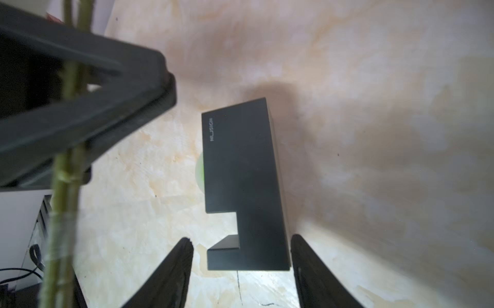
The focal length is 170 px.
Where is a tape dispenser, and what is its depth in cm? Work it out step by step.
Pixel: (240, 165)
Edge pixels: (203, 190), (279, 184)
Size in the image = √((279 - 203)² + (190 - 184)²) = 76 px
True size ≈ 5.9 cm
Depth = focal length · true size / size in the image = 170 · 5.9 / 76 = 13.2 cm
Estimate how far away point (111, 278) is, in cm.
27.5
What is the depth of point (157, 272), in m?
0.07
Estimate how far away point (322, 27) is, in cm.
16.4
